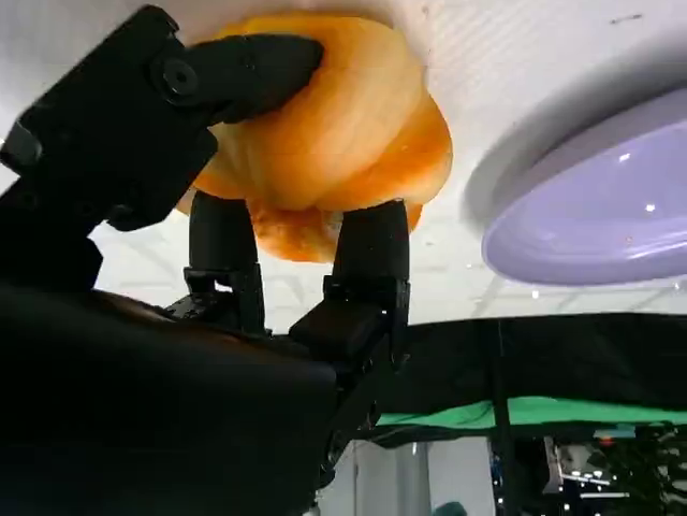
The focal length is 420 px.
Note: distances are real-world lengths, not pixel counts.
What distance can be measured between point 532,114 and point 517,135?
1.3 cm

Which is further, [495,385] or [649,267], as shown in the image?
[495,385]

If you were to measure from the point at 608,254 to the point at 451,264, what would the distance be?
0.102 metres

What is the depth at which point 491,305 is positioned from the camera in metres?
0.417

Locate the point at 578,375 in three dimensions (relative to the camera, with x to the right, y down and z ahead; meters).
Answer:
(0.401, 0.195, 0.716)

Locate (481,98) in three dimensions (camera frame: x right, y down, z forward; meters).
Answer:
(0.052, -0.062, 0.159)

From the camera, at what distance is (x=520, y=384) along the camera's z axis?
2.321 ft

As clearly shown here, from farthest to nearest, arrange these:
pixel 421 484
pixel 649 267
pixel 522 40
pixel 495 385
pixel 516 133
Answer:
pixel 421 484
pixel 495 385
pixel 649 267
pixel 516 133
pixel 522 40

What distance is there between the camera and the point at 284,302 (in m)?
0.388

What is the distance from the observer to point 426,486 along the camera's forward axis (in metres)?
1.580

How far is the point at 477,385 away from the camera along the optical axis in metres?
0.719

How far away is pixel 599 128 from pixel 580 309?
13.42 inches

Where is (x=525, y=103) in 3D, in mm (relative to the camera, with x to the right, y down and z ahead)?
(71, -62, 163)

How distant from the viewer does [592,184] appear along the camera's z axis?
210mm

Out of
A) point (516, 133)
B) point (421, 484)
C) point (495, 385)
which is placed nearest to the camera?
point (516, 133)

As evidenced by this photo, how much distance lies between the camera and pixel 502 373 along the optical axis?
2.341 ft

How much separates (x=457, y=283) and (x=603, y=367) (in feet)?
1.767

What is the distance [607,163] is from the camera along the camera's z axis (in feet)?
0.633

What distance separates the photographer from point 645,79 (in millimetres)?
153

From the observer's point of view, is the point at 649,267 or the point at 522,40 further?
the point at 649,267

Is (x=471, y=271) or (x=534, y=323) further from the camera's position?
(x=534, y=323)

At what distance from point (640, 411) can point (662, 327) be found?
15.6 cm

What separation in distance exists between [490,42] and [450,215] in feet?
0.386
